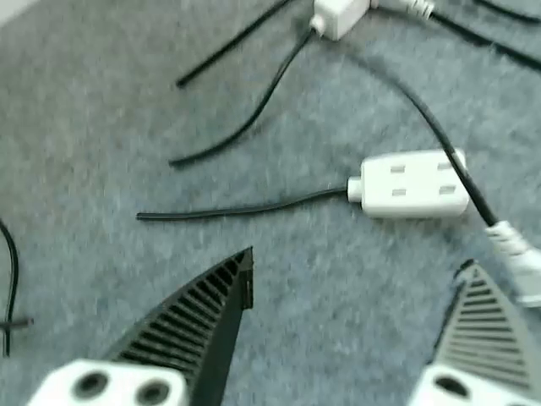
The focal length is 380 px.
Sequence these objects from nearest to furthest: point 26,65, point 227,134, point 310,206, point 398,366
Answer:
point 398,366 → point 310,206 → point 227,134 → point 26,65

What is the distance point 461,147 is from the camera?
0.657 feet

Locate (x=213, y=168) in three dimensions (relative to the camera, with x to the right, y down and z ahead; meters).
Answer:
(-0.035, -0.022, 0.237)

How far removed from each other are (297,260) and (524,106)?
0.469 ft

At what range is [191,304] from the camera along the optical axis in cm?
10.0

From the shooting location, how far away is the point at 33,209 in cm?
26.5

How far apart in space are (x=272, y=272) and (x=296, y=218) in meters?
0.03

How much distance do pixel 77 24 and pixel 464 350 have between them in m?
0.36

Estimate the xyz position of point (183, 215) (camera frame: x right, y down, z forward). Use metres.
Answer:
(-0.052, 0.007, 0.230)

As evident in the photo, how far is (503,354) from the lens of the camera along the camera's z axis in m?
0.08

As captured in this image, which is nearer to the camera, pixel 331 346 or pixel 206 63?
pixel 331 346

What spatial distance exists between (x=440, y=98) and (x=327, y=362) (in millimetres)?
153

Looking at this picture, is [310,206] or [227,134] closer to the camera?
[310,206]

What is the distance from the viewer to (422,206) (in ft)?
0.60

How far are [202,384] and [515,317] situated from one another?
7.4 centimetres

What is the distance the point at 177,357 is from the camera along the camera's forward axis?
0.08 m

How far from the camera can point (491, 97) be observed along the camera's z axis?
204mm

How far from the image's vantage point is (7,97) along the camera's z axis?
31.1cm

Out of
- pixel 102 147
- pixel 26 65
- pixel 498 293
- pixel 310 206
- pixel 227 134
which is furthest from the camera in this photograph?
pixel 26 65

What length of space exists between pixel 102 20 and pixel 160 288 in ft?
0.74

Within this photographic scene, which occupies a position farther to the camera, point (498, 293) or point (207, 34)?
point (207, 34)

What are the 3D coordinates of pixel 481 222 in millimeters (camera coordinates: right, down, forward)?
(103, 9, 187)

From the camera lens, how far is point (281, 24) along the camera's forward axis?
25.9 centimetres
